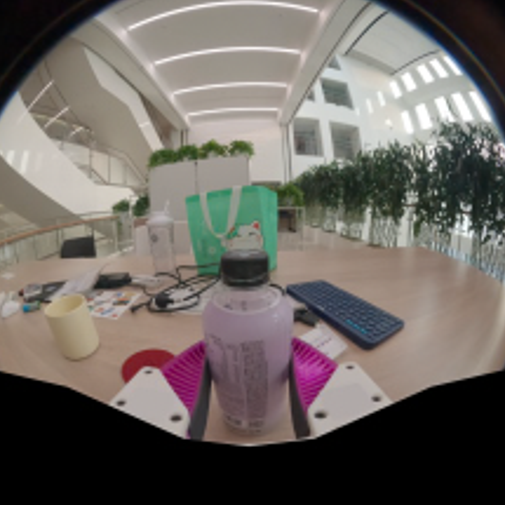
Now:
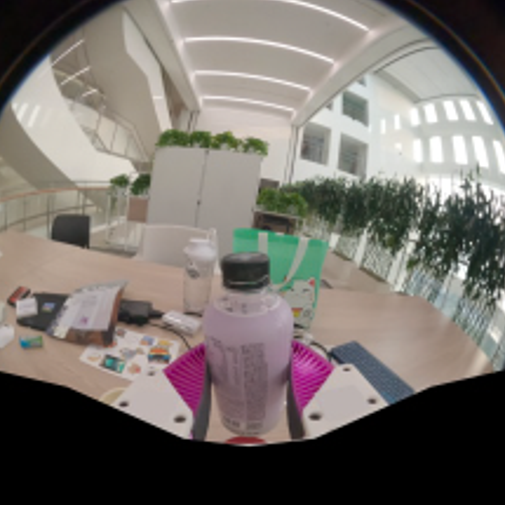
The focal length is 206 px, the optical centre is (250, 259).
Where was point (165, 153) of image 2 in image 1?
[157, 172]
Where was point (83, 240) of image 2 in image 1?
[88, 254]
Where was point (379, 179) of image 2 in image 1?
[366, 152]
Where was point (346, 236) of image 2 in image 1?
[350, 216]
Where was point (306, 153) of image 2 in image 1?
[302, 149]
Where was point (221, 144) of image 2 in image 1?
[208, 153]
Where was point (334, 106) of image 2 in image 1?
[316, 97]
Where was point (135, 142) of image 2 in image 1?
[131, 170]
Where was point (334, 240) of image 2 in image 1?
[340, 224]
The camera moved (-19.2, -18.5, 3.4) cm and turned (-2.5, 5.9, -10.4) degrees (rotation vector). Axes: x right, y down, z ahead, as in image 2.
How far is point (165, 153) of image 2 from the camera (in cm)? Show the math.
Match in image 1: (157, 172)
Lens distortion: too large to triangulate
Estimated depth ≈ 247.8 cm
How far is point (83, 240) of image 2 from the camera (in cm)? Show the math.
Match in image 1: (88, 254)
Lens distortion: too large to triangulate
Estimated depth ≈ 115.1 cm
